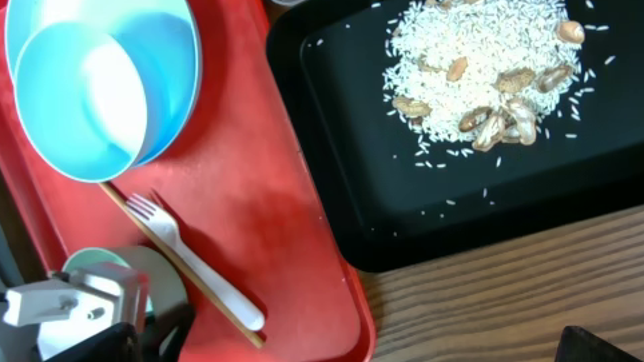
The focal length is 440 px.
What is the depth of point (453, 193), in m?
0.313
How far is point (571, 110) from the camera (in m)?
0.282
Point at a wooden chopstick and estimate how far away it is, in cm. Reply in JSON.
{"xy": [251, 335], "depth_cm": 37.8}
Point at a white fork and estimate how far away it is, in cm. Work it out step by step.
Position in the image: (151, 214)
Edge pixels: (132, 196), (262, 325)
Size in the image = √((262 - 132)² + (325 - 196)²) = 183 px
True size ≈ 16.0 cm
Distance = focal length × true size / size in the image = 440 × 16.0 / 183 = 38.5 cm
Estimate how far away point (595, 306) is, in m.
0.307
